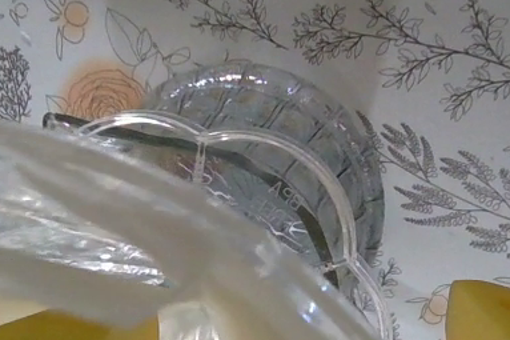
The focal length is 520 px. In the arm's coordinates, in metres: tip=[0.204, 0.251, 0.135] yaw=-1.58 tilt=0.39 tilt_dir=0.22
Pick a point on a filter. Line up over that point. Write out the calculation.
Filter: at (27, 191)
Going straight down, the gripper lands at: (324, 181)
Gap right in the image ≈ -0.122 m
Gap up in the image ≈ -0.003 m
Image right, in the arm's axes = (cos(yaw), sin(yaw)) = (cos(-1.58), sin(-1.58)) = (-0.009, -1.000)
Image up, in the arm's axes = (-sin(yaw), cos(yaw)) = (1.000, -0.009)
Move = gap right × image right + gap up × image up = -0.122 × (-0.009, -1.000) + (-0.003) × (1.000, -0.009) = (-0.002, 0.122) m
Target = tip + move = (0.204, 0.251) + (-0.002, 0.122) = (0.202, 0.373) m
Length of the move = √((-0.002)² + 0.122²) = 0.122 m
Lined up before the move (within 0.02 m)? 0.122 ≥ 0.02, so no
